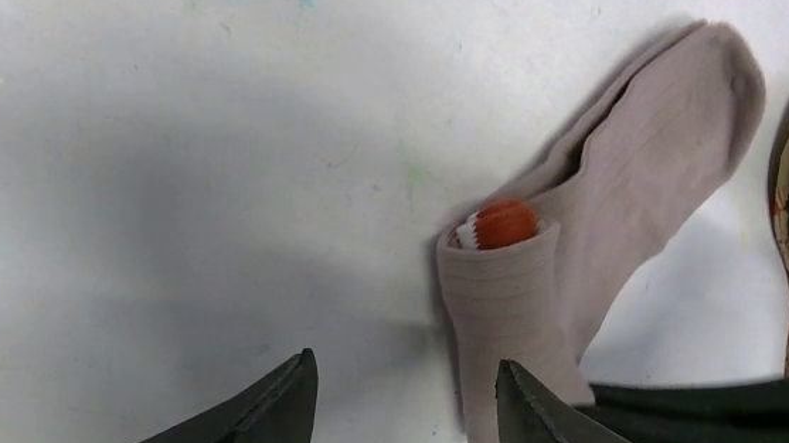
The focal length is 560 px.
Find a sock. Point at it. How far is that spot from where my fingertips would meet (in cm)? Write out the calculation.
Where the fingertips would meet: at (406, 369), depth ≈ 14.9 cm
Sock: at (667, 133), depth ≈ 22.6 cm
Ahead = object depth - fingertip depth = 22.6 - 14.9 = 7.7 cm
Right of the fingertips ≈ 10.4 cm
Down from the fingertips ≈ -8.8 cm
Straight-line distance = √(ahead² + right² + down²) = √(7.7² + 10.4² + (-8.8)²) = 15.6 cm
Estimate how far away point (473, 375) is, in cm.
18.8
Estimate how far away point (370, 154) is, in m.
0.156
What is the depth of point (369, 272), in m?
0.168
